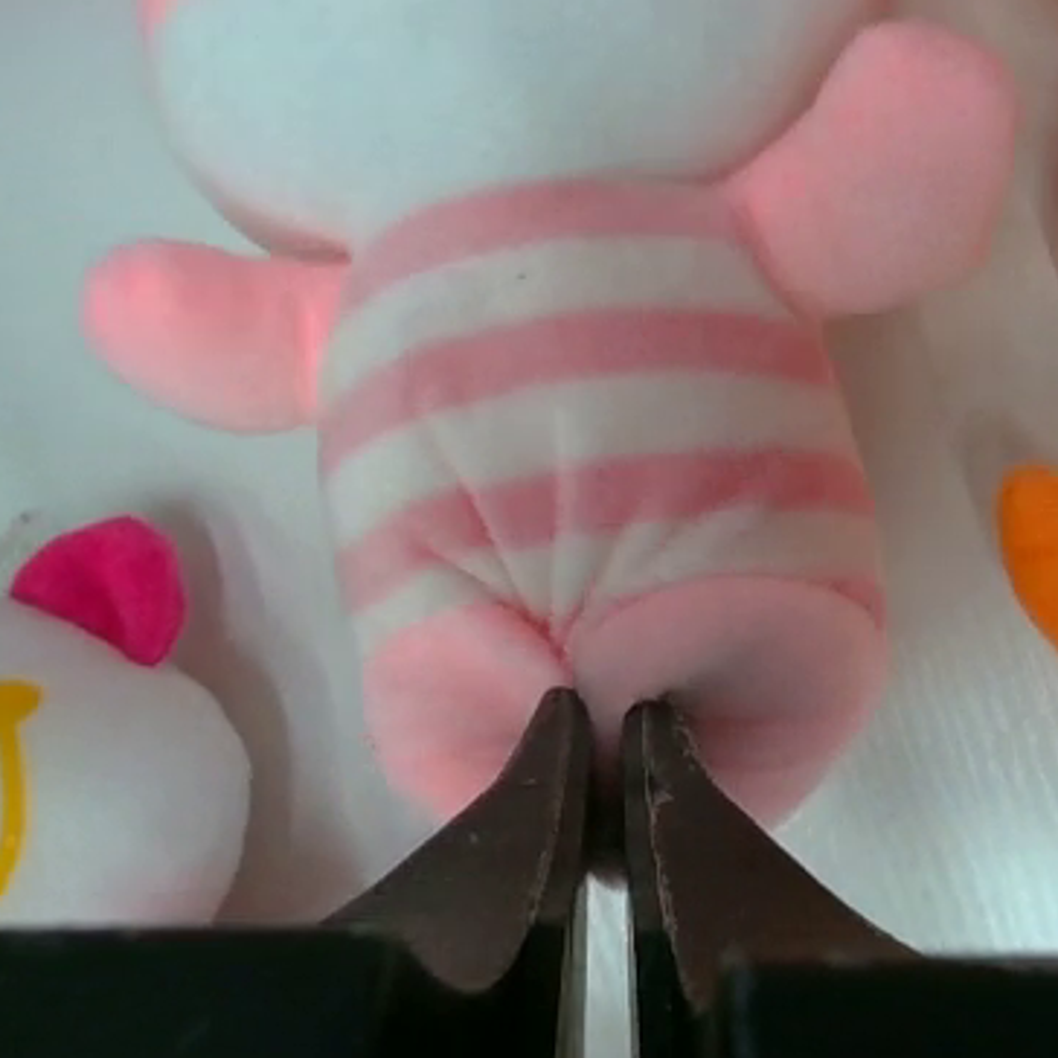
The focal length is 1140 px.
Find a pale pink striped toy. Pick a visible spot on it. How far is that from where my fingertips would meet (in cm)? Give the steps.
Where the fingertips would meet: at (613, 711), depth ≈ 14.9 cm
Pale pink striped toy: at (568, 126), depth ≈ 14.6 cm
Ahead = object depth − fingertip depth = 14.6 − 14.9 = -0.3 cm
Right of the fingertips ≈ -0.6 cm
Down from the fingertips ≈ -7.5 cm
Total distance = √(ahead² + right² + down²) = √((-0.3)² + (-0.6)² + (-7.5)²) = 7.5 cm
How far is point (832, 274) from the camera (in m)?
0.15
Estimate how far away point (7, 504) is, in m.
0.28
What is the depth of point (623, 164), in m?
0.15
